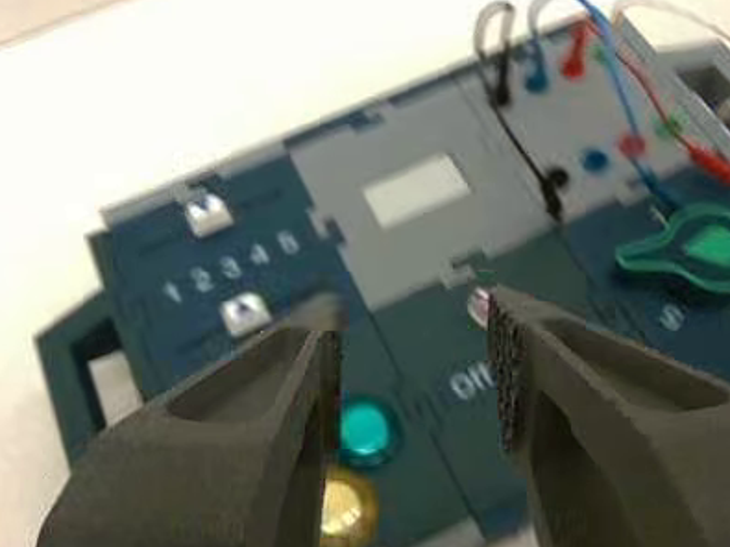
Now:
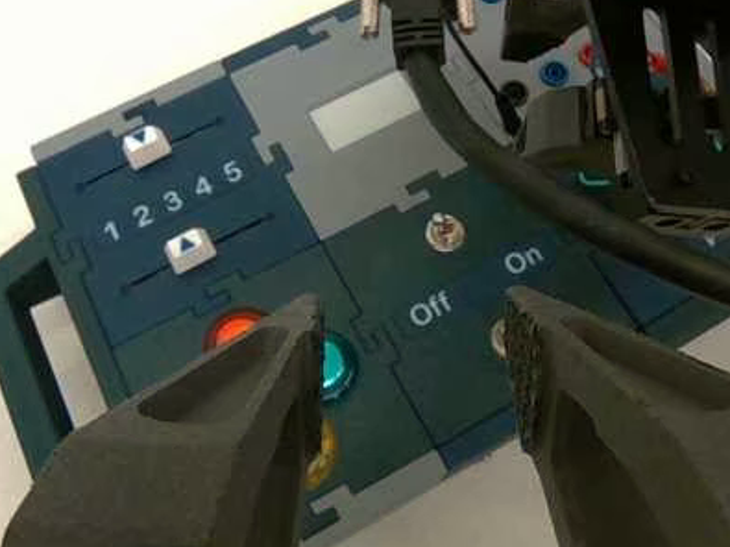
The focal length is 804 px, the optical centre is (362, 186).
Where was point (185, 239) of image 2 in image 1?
[242, 304]
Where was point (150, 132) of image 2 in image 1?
[213, 202]
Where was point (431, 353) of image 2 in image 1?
[472, 426]
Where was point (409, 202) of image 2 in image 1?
[454, 279]
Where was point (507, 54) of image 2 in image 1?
[551, 142]
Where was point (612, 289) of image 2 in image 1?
hidden
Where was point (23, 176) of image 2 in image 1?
[91, 238]
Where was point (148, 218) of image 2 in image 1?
[208, 283]
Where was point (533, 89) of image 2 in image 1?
[575, 176]
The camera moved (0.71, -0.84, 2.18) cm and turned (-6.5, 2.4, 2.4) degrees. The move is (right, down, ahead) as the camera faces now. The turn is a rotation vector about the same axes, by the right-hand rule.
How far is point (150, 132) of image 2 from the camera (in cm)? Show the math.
Same point in image 1: (213, 202)
Lens distortion: small
Without the rotation = (213, 202) rotated by (6.5, -2.4, -2.4) degrees = (176, 117)
Parallax in x = 176 - 150 = 26 px
Pixels from centre = 176 - 362 = -186 px
Depth = (focal length · move right - pixels from centre · move ahead) / parallax = (804 · 0.71 - (-186) · 2.18) / 26 = (570.84 - (-405.48)) / 26 = 976.32 / 26 = 37.6 cm
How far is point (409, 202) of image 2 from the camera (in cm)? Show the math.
Same point in image 1: (454, 279)
Lens distortion: small
Without the rotation = (454, 279) rotated by (6.5, -2.4, -2.4) degrees = (421, 184)
Parallax in y = 184 - 202 = -18 px
Pixels from centre = 184 - 186 = -2 px
Depth = (focal length · move down - pixels from centre · move ahead) / parallax = (804 · (-0.84) - (-2) · 2.18) / (-18) = (-675.36 - (-4.36)) / (-18) = -671 / (-18) = 37.3 cm
